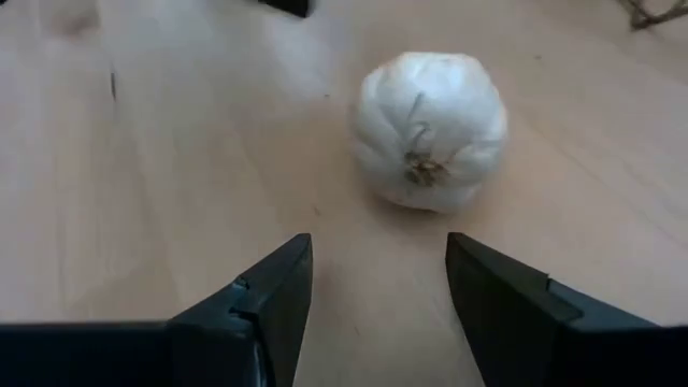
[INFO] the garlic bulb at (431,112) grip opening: 3.9 cm
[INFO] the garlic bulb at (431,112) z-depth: 8.5 cm
